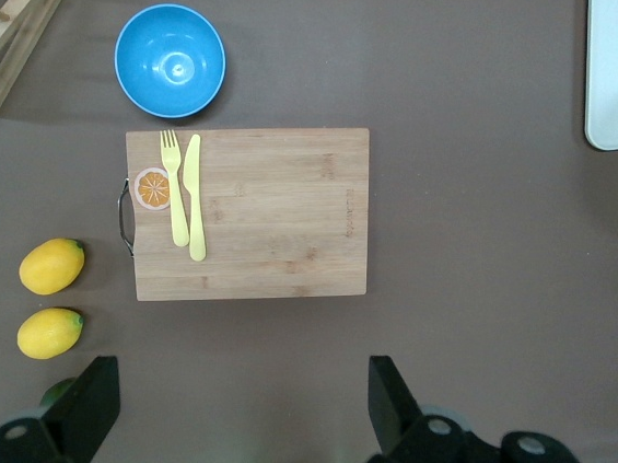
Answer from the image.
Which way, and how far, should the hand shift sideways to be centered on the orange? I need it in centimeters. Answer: Compared with the fingertips, the orange sits off to the side by 15.1 centimetres left.
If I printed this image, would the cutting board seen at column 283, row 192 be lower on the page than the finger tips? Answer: No.
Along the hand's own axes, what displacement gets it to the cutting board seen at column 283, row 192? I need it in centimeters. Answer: In the end effector's own frame, reaching the cutting board takes a move of 2.6 centimetres right, 4.3 centimetres up and 42.3 centimetres forward.
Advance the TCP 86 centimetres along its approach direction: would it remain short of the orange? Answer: no
